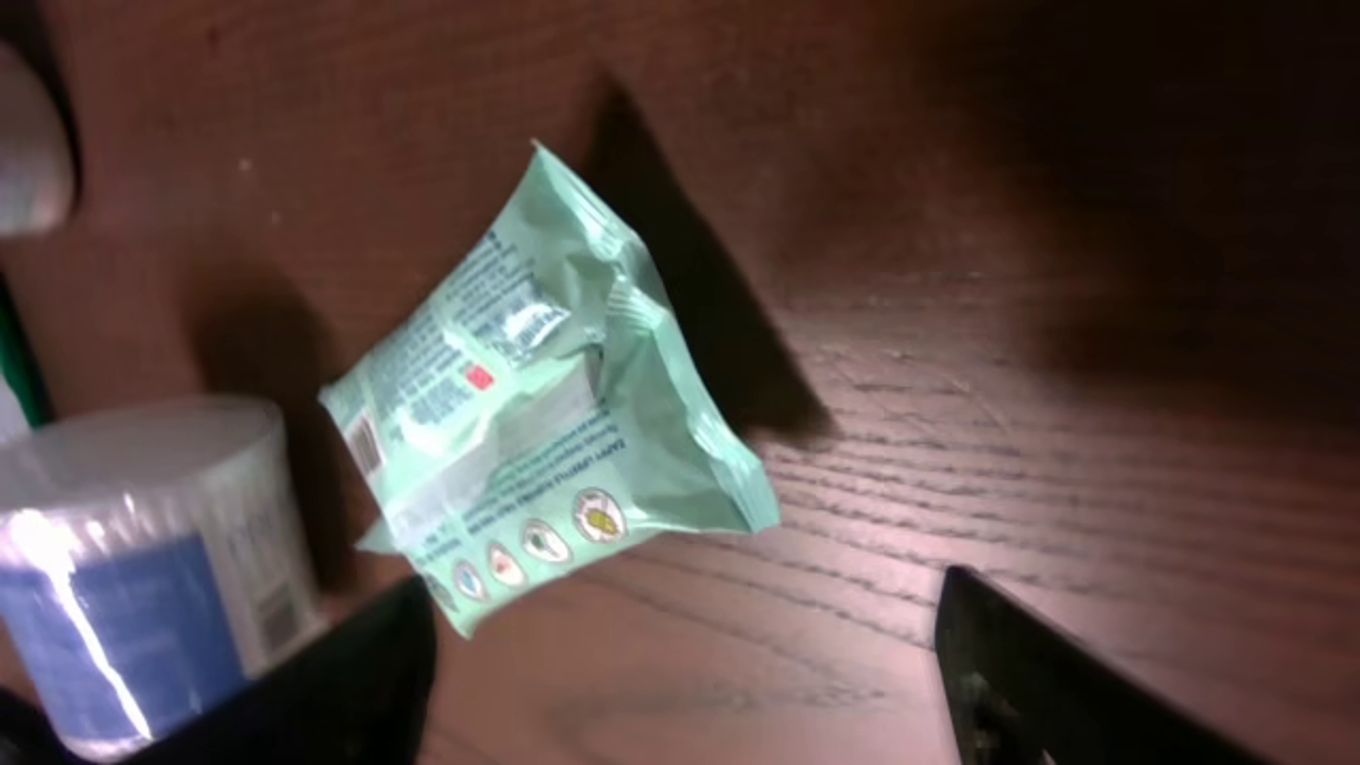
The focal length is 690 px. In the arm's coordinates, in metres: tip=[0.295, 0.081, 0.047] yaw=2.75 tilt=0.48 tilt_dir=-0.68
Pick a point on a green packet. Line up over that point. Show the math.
Green packet: at (545, 447)
Going straight down, the gripper lands at: (779, 499)
Offset right in the picture ~ -0.048 m
Offset up in the picture ~ 0.005 m
Picture right, in the arm's axes = (cos(yaw), sin(yaw)) = (cos(2.75), sin(2.75)) = (-0.924, 0.382)
Picture up, in the arm's axes = (-sin(yaw), cos(yaw)) = (-0.382, -0.924)
Move = offset right * picture right + offset up * picture up = -0.048 * (-0.924, 0.382) + 0.005 * (-0.382, -0.924) = (0.042, -0.023) m
New position = tip + move = (0.295, 0.081) + (0.042, -0.023) = (0.337, 0.058) m
Length of the move = sqrt(0.042**2 + (-0.023)**2) = 0.048 m
Lined up to begin with (within 0.02 m)? 0.048 >= 0.02, so no
